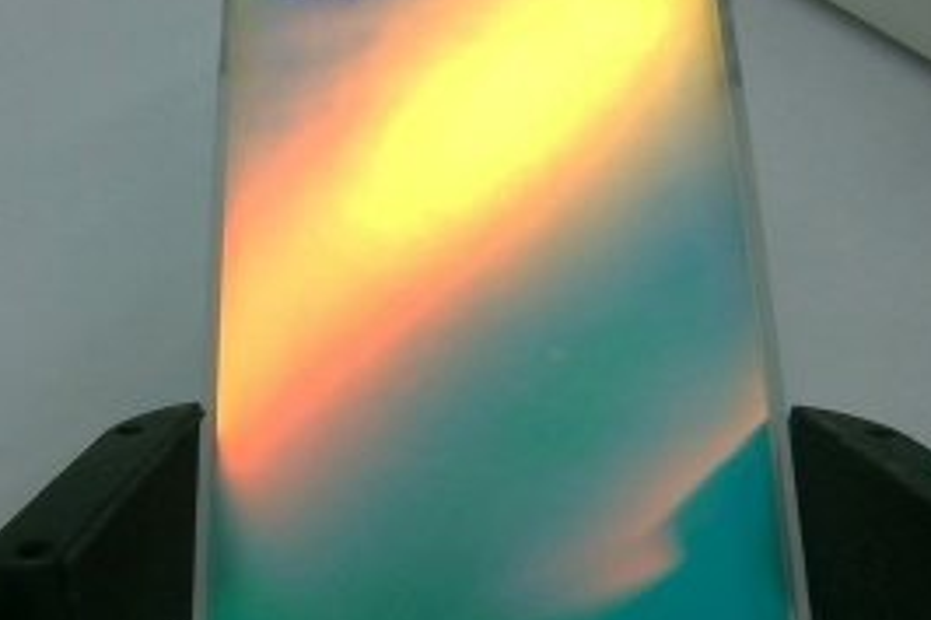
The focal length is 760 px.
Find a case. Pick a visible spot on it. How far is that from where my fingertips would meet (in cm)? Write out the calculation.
Where the fingertips would meet: pixel (495, 447), depth ≈ 11.4 cm
Case: pixel (495, 380), depth ≈ 8.4 cm
Forward = object depth - fingertip depth = 8.4 - 11.4 = -3.0 cm
Right of the fingertips ≈ -0.2 cm
Down from the fingertips ≈ -0.9 cm
Straight-line distance = sqrt(forward^2 + right^2 + down^2) = sqrt((-3.0)^2 + (-0.2)^2 + (-0.9)^2) = 3.1 cm
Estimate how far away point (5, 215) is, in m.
0.197
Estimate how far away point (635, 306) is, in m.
0.086
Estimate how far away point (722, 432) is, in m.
0.083
